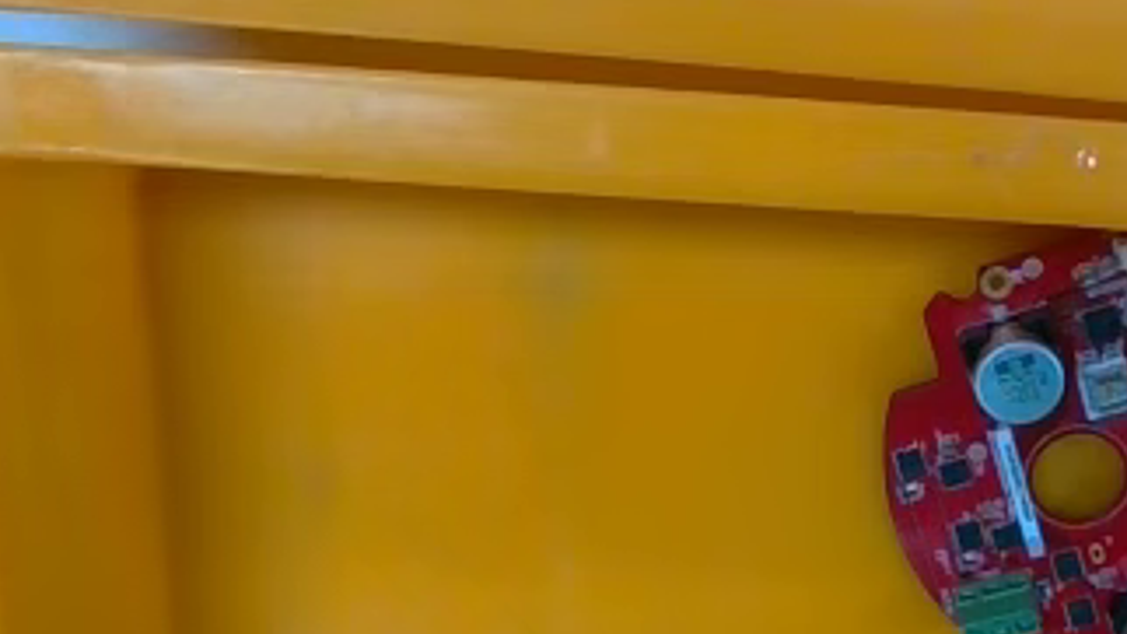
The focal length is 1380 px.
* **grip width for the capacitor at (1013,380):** 1.6 centimetres
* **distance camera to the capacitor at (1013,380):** 24.7 centimetres
